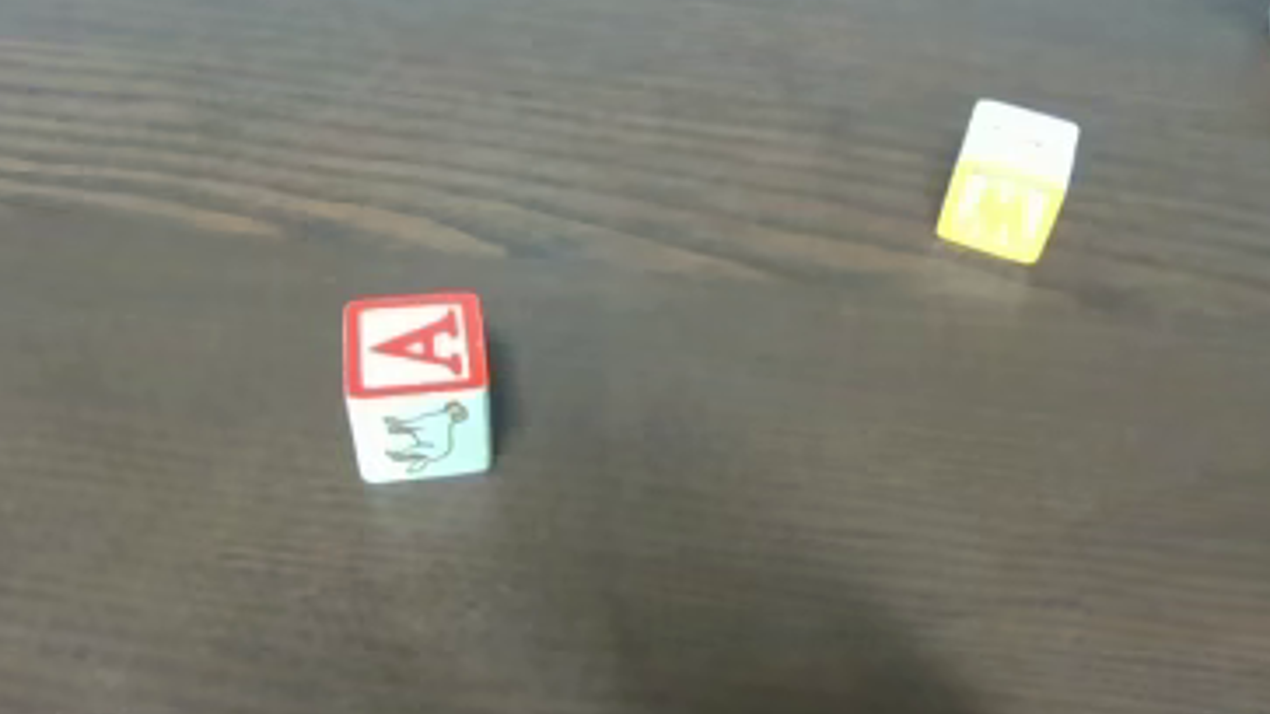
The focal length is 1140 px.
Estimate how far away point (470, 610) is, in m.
0.24
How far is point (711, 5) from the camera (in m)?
0.41
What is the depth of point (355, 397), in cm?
23.8
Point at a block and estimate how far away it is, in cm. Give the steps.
Location: (414, 337)
Opposite edges: (412, 295), (420, 477)
Apparent size = sqrt((420 - 412)**2 + (477 - 295)**2) = 182 px
Actual size ~ 4.1 cm
Distance = focal length * actual size / apparent size = 1140 * 4.1 / 182 = 25.7 cm
